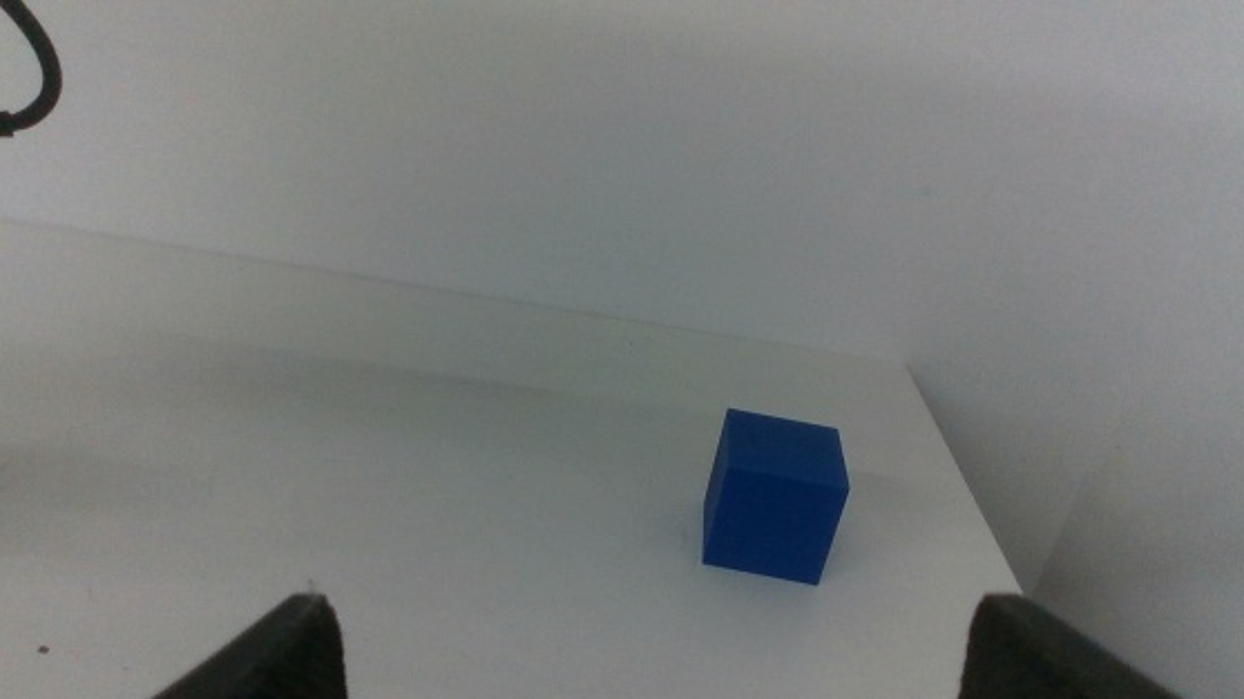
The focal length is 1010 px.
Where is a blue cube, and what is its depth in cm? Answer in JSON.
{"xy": [773, 496], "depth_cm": 39.8}
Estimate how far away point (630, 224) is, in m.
0.621
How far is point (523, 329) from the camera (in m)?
0.605
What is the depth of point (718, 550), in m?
0.424
